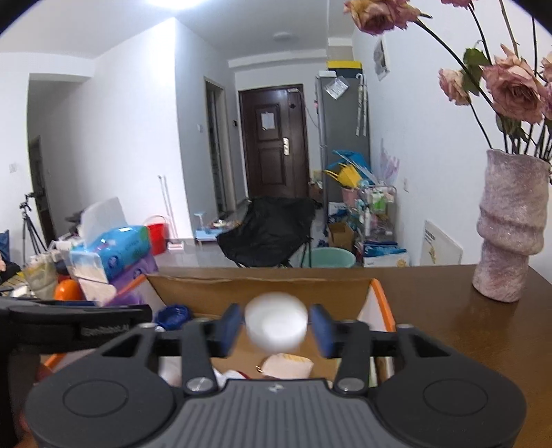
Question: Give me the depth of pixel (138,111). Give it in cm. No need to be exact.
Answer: 228 cm

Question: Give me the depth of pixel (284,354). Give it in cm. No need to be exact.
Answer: 24 cm

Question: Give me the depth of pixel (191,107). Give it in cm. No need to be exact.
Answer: 258 cm

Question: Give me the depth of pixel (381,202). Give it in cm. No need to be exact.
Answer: 170 cm

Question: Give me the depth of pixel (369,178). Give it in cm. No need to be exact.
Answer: 210 cm

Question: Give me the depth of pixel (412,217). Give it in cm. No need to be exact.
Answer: 146 cm

